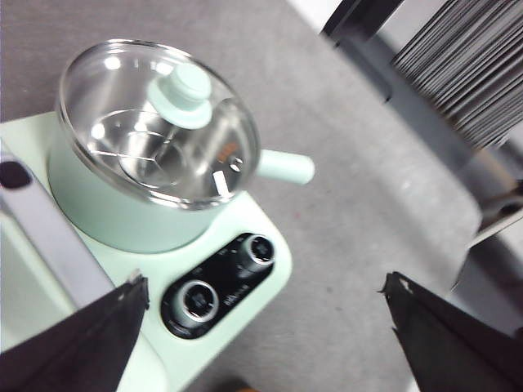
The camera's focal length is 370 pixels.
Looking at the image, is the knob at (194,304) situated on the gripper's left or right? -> Left
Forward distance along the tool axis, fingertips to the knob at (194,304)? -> 14.2 cm
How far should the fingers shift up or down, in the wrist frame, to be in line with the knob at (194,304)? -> 11.3 cm down
